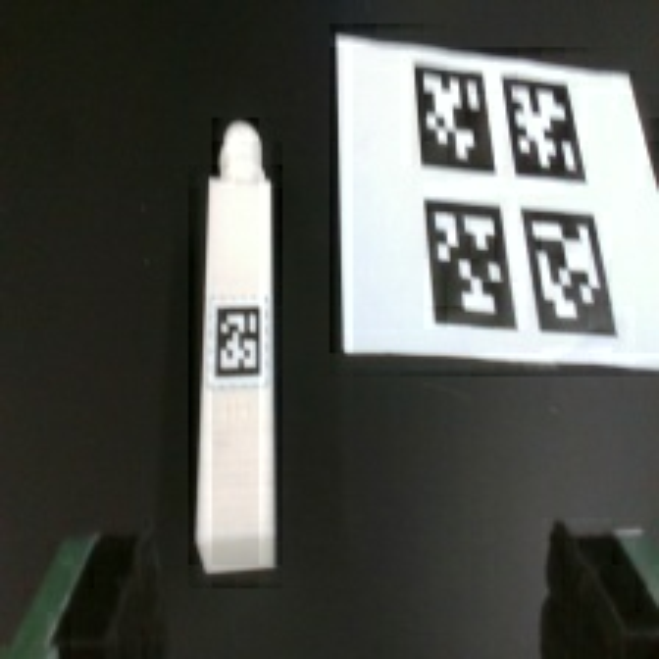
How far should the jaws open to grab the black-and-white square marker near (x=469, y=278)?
Best guess: 4.5cm.
